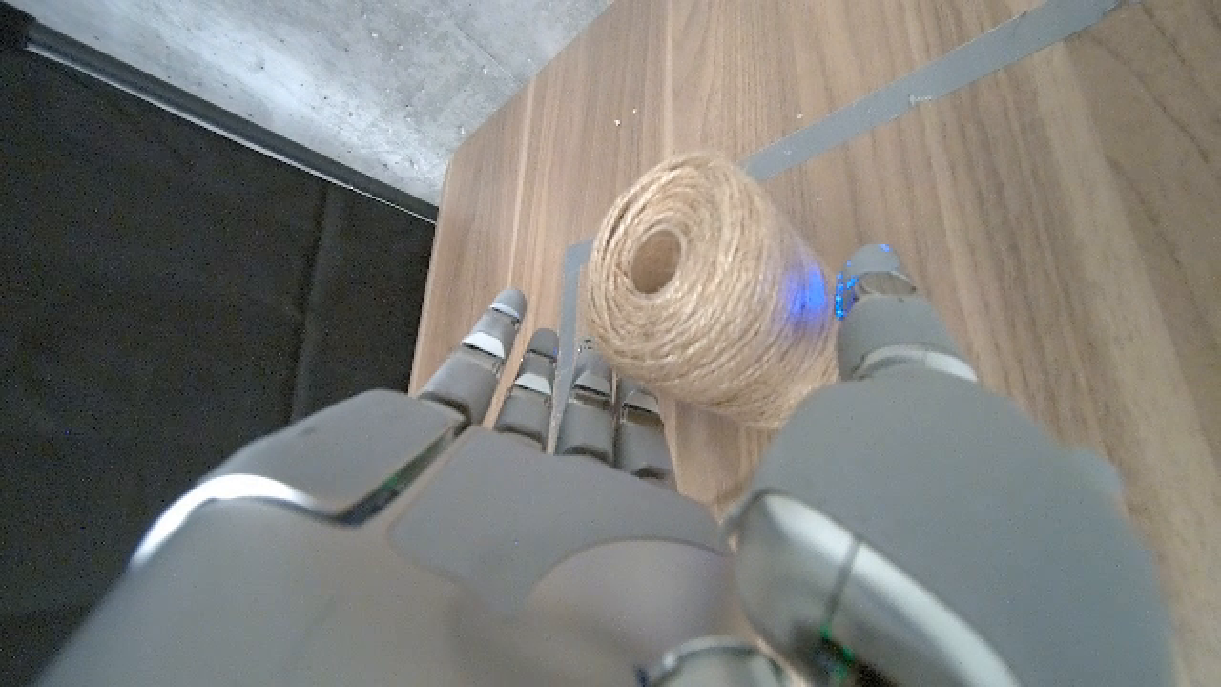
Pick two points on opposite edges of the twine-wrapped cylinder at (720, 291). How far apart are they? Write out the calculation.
Real span ≈ 6.1 cm
Opposite edges: (626, 373), (793, 230)
Span in the image = √((793 − 626)² + (373 − 230)²) = 220 px
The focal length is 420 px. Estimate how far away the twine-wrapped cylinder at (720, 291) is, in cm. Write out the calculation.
Distance = focal length × real span / span in the image = 420 × 6.1 / 220 = 11.6 cm
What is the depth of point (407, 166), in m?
0.553
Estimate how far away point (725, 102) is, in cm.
26.0
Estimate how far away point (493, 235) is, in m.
0.417
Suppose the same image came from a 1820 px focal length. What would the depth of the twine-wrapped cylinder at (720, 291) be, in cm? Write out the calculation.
Distance = focal length × real span / span in the image = 1820 × 6.1 / 220 = 50.5 cm
